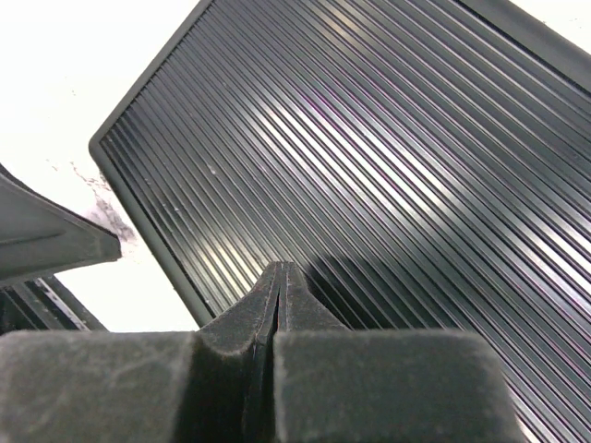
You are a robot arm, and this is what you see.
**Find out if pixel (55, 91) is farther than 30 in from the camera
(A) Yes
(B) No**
B

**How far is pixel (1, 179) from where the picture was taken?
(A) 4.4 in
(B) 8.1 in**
B

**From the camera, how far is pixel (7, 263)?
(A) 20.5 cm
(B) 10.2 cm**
A

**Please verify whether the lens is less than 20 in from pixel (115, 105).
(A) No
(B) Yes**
B

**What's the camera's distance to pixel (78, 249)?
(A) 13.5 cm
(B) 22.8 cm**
B

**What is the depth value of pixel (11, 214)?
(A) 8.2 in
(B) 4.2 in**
A

